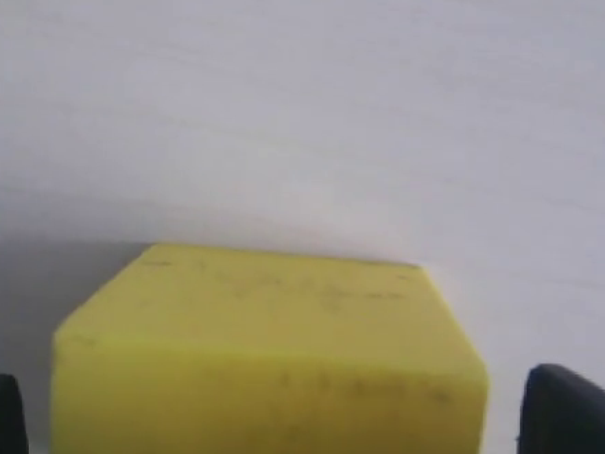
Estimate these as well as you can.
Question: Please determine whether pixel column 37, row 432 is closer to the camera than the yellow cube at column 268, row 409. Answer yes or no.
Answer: No.

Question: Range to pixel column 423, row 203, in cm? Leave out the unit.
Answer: 15

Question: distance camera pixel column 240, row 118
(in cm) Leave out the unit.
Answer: 15

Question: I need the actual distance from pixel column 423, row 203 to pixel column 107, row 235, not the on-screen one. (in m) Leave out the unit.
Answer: 0.07

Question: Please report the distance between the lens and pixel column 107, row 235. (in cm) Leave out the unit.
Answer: 15

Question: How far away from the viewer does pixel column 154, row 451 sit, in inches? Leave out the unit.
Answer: 4

